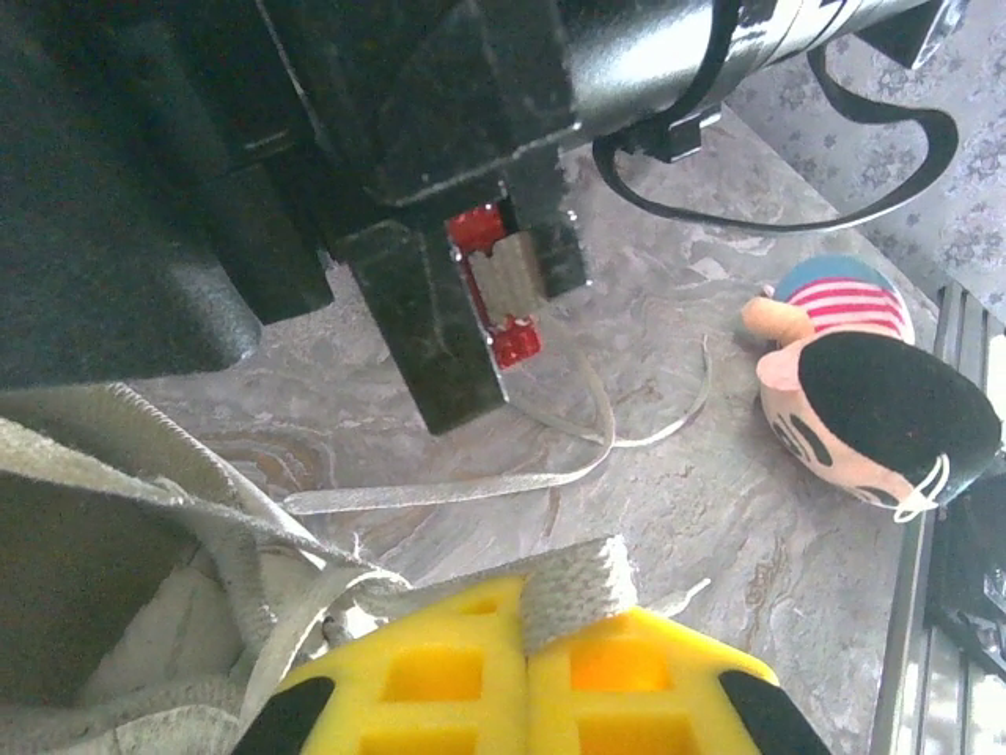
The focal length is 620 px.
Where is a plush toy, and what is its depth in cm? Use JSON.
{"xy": [874, 416], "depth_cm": 31.0}
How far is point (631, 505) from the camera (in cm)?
30.2
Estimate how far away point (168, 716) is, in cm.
11.1
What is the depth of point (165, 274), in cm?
6.8
